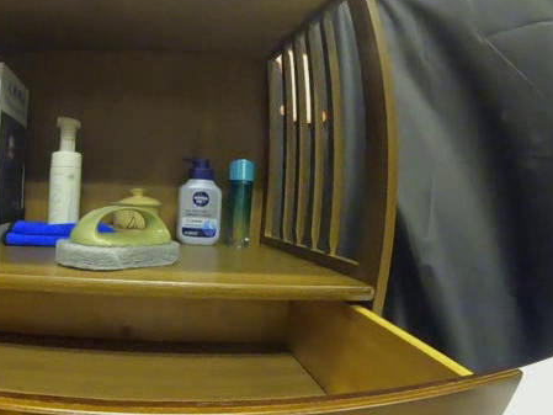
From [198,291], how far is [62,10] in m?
0.46

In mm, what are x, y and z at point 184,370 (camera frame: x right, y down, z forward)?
(-85, 184, 363)

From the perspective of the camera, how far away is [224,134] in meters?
0.67

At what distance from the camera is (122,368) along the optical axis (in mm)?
340

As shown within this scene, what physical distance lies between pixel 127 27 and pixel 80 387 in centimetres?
55.5

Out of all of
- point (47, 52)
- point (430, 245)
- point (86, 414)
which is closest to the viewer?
point (86, 414)

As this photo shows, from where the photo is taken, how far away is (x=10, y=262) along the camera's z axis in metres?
0.30

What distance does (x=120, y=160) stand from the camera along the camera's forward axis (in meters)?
0.61

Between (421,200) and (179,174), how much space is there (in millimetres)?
732

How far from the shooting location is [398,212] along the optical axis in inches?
43.23

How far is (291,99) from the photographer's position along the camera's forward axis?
23.29 inches

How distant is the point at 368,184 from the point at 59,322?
37.3cm

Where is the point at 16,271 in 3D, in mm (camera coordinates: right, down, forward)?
(-204, 55, 268)

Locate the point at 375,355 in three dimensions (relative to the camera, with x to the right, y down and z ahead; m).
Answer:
(0.089, 0.131, 0.308)

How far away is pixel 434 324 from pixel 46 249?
0.99 m

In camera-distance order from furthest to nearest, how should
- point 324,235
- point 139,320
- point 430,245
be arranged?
point 430,245
point 324,235
point 139,320

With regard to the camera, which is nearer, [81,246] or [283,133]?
[81,246]

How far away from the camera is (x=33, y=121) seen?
55.8cm

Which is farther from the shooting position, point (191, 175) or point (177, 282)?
point (191, 175)

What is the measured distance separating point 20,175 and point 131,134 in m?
0.19

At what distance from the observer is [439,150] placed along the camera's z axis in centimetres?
112.6

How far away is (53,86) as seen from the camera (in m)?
0.57

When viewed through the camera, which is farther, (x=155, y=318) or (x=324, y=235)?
(x=324, y=235)
